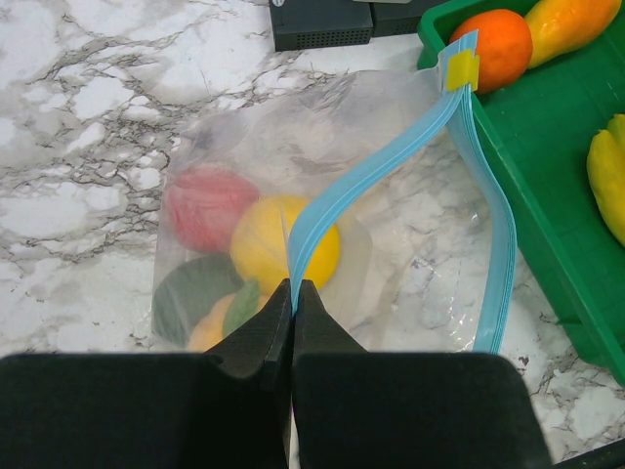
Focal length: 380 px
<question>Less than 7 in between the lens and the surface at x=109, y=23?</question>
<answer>no</answer>
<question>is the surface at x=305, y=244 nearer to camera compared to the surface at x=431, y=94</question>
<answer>yes</answer>
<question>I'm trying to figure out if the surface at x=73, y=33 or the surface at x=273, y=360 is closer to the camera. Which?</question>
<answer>the surface at x=273, y=360</answer>
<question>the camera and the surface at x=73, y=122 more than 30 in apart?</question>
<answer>no</answer>
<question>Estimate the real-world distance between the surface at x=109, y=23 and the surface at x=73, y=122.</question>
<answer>4.4 in</answer>
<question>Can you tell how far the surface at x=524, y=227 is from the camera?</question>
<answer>13.7 in</answer>
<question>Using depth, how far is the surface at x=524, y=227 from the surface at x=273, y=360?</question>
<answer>13.4 in</answer>
